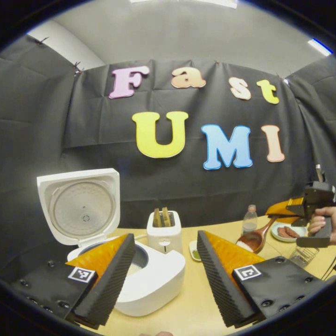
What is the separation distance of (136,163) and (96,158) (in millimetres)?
271

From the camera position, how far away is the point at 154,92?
2.968 ft

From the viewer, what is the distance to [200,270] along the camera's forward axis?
0.435 m

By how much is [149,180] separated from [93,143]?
1.515ft

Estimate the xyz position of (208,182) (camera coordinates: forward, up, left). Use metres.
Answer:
(0.929, -0.107, -0.257)

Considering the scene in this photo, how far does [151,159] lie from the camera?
909 millimetres

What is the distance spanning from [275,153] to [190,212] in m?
0.806

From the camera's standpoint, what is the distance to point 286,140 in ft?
2.931

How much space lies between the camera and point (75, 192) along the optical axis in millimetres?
352

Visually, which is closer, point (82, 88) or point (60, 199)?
point (60, 199)

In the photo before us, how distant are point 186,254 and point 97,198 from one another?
1.561ft

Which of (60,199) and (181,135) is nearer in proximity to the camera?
(60,199)

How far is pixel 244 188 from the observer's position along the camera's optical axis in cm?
92.0

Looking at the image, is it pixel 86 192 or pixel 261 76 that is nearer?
pixel 86 192

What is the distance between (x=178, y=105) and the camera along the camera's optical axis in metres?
0.915

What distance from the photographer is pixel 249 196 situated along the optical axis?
918mm

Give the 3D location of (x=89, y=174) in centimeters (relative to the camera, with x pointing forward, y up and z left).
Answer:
(36.7, -1.9, 21.5)
